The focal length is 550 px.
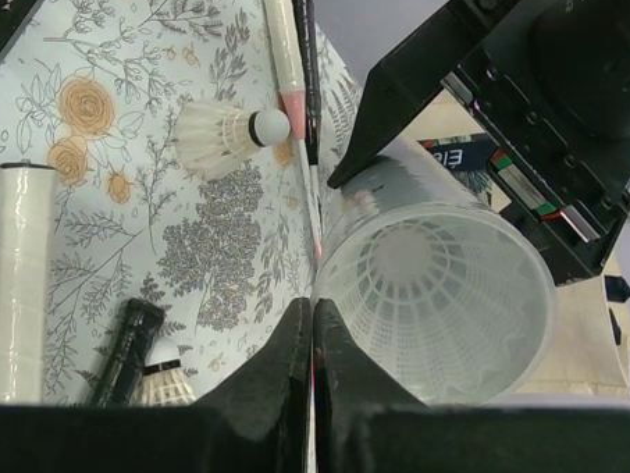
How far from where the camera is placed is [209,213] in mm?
440

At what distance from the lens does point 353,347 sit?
4.13 inches

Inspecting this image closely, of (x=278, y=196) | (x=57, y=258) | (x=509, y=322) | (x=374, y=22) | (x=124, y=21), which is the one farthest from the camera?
(x=374, y=22)

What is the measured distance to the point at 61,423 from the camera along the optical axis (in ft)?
0.108

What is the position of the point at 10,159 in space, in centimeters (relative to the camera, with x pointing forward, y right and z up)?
(31.6, -17.8, 4.5)

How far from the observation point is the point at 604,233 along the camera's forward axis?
19.3cm

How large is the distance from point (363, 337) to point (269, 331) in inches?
12.47

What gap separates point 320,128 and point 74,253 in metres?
0.307

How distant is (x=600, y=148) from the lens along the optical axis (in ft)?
0.638

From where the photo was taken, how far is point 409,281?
19.3 cm

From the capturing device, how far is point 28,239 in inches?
10.97

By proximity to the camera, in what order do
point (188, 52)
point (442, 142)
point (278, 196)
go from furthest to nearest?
point (442, 142) → point (278, 196) → point (188, 52)

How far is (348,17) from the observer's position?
630 millimetres

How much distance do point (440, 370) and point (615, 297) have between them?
0.561 metres

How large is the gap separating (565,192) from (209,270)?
0.304 metres

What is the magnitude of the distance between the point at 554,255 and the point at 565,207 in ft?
0.067

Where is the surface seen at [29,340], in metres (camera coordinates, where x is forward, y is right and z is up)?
(0.276, -0.145, -0.053)

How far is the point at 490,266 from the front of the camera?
168 millimetres

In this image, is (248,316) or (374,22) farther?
(374,22)

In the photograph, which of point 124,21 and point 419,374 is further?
point 124,21

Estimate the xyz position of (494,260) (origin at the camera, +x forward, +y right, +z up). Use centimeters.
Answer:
(16.6, 5.5, -0.7)

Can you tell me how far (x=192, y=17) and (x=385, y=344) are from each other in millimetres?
353

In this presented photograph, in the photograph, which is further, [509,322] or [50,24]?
[50,24]
